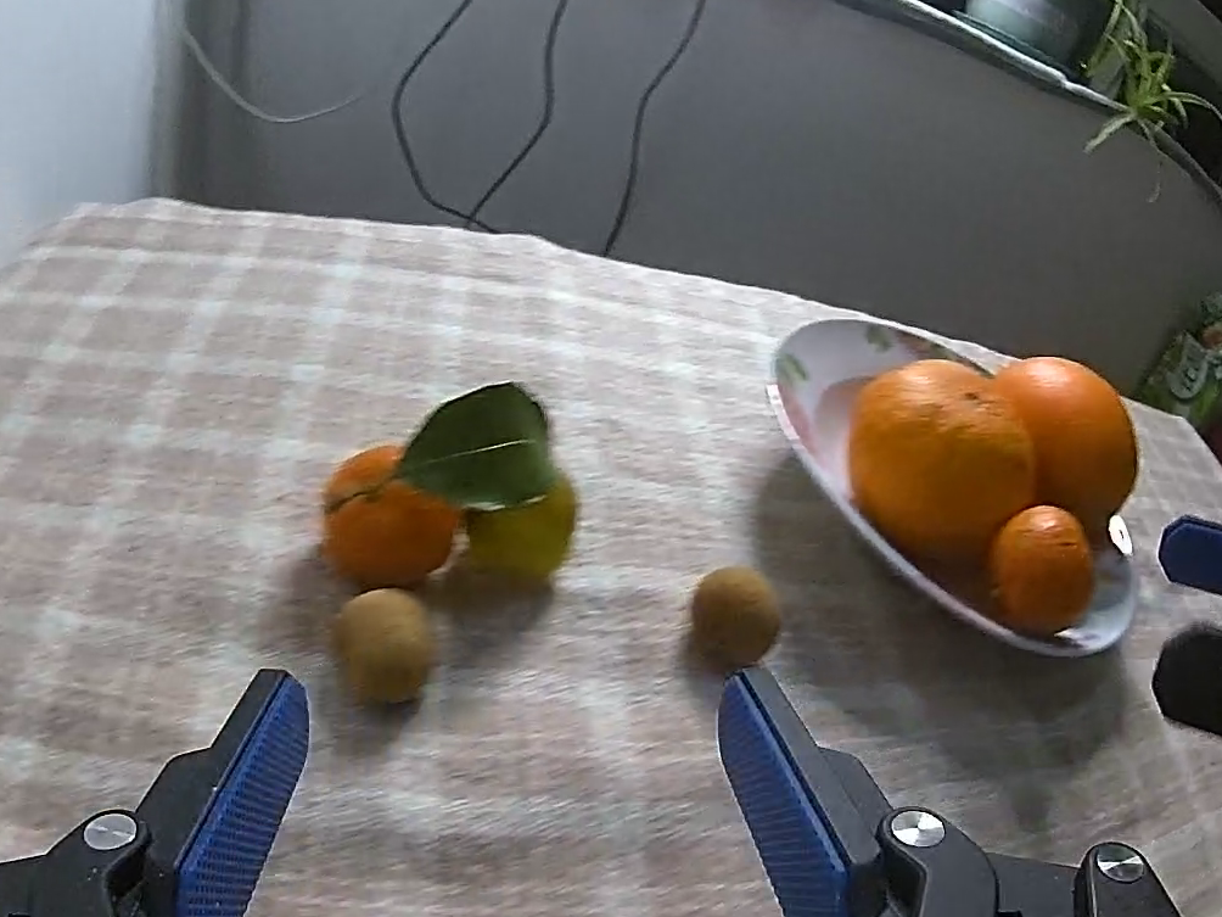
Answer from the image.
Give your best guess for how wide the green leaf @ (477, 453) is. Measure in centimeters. 2.8 cm
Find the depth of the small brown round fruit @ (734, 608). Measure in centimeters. 19.3 cm
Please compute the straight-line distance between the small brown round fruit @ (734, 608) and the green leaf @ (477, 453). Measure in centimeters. 7.9 cm
